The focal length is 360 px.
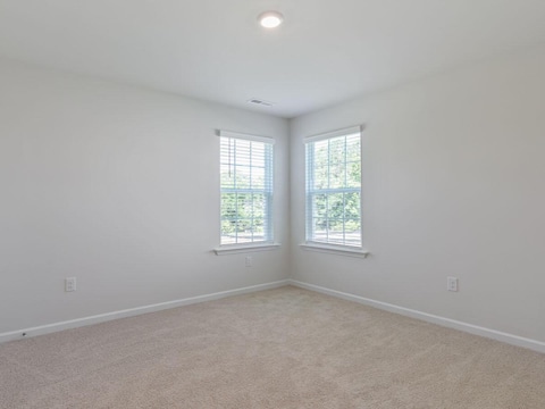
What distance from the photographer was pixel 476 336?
127 inches

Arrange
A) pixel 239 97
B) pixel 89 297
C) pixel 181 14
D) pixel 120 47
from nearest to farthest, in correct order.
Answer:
pixel 181 14
pixel 120 47
pixel 89 297
pixel 239 97

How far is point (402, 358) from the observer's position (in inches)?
108

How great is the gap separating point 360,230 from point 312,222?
0.74 metres

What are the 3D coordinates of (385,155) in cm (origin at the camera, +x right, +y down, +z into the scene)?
(120, -53, 398)

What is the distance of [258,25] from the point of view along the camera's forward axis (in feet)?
8.14

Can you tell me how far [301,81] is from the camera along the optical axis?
3.58 meters

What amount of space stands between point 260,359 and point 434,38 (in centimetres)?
270

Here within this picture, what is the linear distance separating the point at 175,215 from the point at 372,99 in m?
2.53

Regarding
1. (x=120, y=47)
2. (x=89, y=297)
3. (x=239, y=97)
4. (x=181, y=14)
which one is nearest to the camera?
(x=181, y=14)

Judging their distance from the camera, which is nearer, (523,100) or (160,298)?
(523,100)

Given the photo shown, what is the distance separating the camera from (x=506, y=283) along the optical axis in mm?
3137

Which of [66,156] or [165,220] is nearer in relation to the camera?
[66,156]

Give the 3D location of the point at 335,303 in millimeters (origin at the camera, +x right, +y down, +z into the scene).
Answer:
(700, 1124, 4134)

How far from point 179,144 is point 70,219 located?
4.57ft

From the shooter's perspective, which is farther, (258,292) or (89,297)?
(258,292)

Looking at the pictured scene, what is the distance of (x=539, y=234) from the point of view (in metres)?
2.97

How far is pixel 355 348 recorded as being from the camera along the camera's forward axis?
2892mm

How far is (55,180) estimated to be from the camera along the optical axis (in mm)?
3115

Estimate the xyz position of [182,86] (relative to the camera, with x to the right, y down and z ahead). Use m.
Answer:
(-0.95, -1.22, 3.68)

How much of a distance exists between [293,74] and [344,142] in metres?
1.28

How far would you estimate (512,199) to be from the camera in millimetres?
3096

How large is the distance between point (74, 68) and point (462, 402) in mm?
3836
